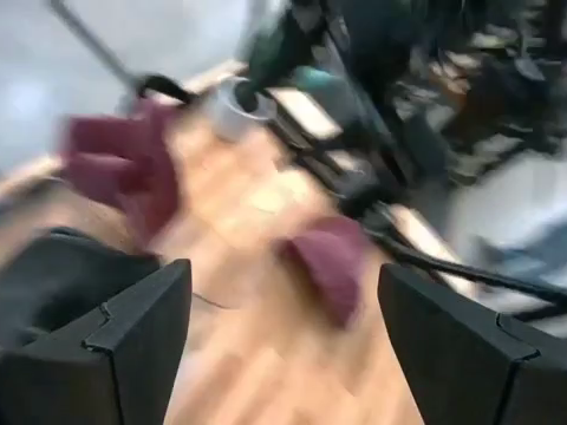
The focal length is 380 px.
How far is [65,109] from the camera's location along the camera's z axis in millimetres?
1482

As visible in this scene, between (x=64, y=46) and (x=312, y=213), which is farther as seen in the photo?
(x=64, y=46)

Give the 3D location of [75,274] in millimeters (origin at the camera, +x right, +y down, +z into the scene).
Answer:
(-231, 69, 408)

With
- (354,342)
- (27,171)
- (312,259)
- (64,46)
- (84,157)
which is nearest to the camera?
(84,157)

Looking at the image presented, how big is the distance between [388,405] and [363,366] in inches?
2.96

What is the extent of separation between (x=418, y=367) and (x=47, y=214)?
1.668 ft

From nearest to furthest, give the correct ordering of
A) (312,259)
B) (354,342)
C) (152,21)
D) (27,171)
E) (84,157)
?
1. (84,157)
2. (27,171)
3. (312,259)
4. (354,342)
5. (152,21)

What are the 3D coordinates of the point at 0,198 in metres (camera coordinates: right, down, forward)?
(-0.339, -0.016, 0.436)

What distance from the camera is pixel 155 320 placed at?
2.96 inches

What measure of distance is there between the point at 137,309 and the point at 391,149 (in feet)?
0.78

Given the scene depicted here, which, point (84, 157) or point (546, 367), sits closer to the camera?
point (546, 367)

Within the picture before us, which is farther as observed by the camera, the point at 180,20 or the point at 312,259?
the point at 180,20

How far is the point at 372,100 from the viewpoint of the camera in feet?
0.90

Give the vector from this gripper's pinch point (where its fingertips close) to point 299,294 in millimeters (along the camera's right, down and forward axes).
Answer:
(22, 119, 540)

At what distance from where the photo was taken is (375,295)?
0.75 metres

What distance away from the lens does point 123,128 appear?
16.49 inches

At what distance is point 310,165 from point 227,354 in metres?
0.43

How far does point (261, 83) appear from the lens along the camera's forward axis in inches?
24.14

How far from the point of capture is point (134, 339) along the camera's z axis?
6.5cm

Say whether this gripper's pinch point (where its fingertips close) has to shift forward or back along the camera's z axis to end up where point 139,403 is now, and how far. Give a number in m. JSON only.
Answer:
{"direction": "back", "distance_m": 0.041}

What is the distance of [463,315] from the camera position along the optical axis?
0.07 metres

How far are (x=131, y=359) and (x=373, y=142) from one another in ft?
0.81

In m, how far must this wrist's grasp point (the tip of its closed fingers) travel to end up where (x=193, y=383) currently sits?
0.44

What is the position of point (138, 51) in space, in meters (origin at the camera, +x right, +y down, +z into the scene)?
(-0.720, -0.801, 1.857)

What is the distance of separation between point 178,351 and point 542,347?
7.5 cm

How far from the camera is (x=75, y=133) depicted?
1.246 ft

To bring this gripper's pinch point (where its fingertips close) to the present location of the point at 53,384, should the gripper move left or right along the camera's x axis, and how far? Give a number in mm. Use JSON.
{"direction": "left", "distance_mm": 31}
